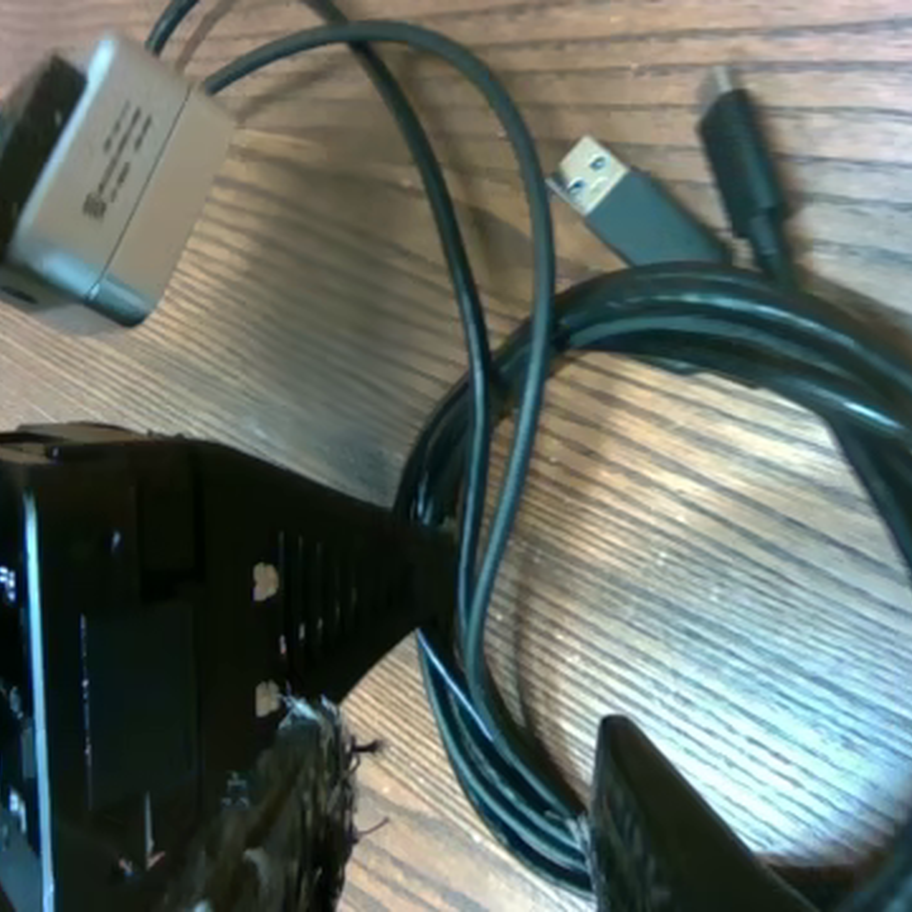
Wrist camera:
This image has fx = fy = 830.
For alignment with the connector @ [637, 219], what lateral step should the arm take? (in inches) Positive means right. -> 1.1
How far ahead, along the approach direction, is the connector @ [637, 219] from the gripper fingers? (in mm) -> 88
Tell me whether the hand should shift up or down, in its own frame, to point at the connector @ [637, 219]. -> up
